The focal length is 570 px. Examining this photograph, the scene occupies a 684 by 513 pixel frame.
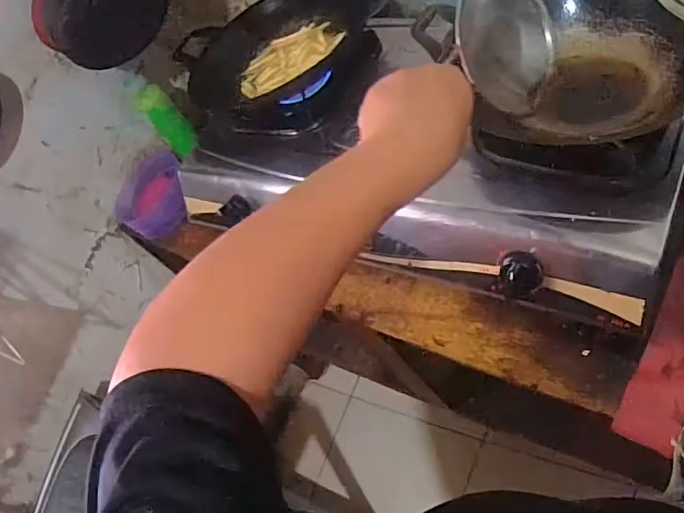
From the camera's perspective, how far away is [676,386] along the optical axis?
1.659 ft

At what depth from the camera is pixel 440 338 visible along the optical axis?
661mm

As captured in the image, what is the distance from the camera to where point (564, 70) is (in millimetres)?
605

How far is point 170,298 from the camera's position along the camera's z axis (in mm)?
292

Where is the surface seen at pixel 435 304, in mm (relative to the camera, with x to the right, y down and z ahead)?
(114, 58, 689)

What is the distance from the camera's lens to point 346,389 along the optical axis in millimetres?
1655

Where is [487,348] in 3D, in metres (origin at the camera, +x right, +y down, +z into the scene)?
(0.166, 0.105, 0.632)

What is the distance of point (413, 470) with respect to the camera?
142.1 cm

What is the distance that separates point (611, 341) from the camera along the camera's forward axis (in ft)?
1.85

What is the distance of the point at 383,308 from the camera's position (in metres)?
0.72

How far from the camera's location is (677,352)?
20.52 inches

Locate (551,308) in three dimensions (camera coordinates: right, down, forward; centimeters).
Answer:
(23.7, 5.7, 61.6)
